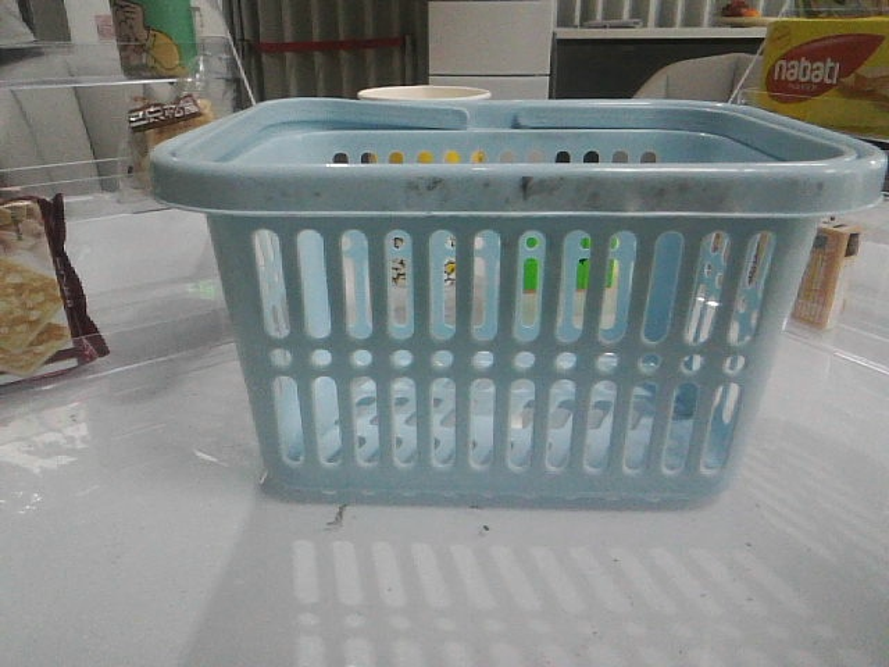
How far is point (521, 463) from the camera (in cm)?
34.4
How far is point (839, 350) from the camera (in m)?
0.524
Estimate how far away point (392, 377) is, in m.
0.324
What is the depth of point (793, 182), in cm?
25.7
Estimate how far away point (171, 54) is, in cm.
59.5
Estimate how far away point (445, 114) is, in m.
0.464
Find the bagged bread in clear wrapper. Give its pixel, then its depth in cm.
(153, 120), 54.4 cm
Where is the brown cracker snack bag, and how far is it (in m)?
(46, 321), 0.471 m
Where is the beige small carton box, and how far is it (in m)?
(839, 241), 0.522 m
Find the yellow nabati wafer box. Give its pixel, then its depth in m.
(832, 72), 0.587 m
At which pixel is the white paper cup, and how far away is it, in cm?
(417, 92), 68.1 cm
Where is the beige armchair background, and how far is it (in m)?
(724, 78), 1.630 m
